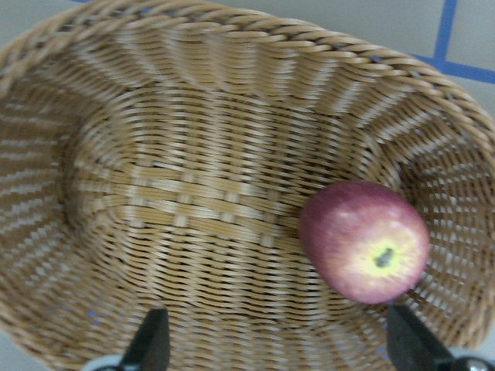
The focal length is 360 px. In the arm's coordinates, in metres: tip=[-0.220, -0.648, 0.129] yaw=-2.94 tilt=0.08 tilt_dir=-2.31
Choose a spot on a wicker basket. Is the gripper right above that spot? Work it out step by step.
Wicker basket: at (172, 131)
Where the gripper would land: (255, 252)
Error right in the picture ≈ -0.058 m
Error up in the picture ≈ 0.092 m
Picture right, in the arm's axes = (cos(yaw), sin(yaw)) = (cos(-2.94), sin(-2.94)) = (-0.980, -0.200)
Picture up, in the arm's axes = (-sin(yaw), cos(yaw)) = (0.200, -0.980)
Move = error right × picture right + error up × picture up = -0.058 × (-0.980, -0.200) + 0.092 × (0.200, -0.980) = (0.075, -0.079) m
Target = tip + move = (-0.220, -0.648) + (0.075, -0.079) = (-0.145, -0.727) m
Length of the move = √(0.075² + (-0.079)²) = 0.109 m
Lined up (within 0.02 m)? 0.109 ≥ 0.02, so no
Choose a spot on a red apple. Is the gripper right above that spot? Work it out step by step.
Red apple: at (365, 239)
Where the gripper would land: (255, 252)
Error right in the picture ≈ 0.060 m
Error up in the picture ≈ 0.021 m
Picture right, in the arm's axes = (cos(yaw), sin(yaw)) = (cos(-2.94), sin(-2.94)) = (-0.980, -0.200)
Picture up, in the arm's axes = (-sin(yaw), cos(yaw)) = (0.200, -0.980)
Move = error right × picture right + error up × picture up = 0.060 × (-0.980, -0.200) + 0.021 × (0.200, -0.980) = (-0.055, -0.033) m
Target = tip + move = (-0.220, -0.648) + (-0.055, -0.033) = (-0.275, -0.681) m
Length of the move = √((-0.055)² + (-0.033)²) = 0.064 m
Lined up (within 0.02 m)? 0.064 ≥ 0.02, so no
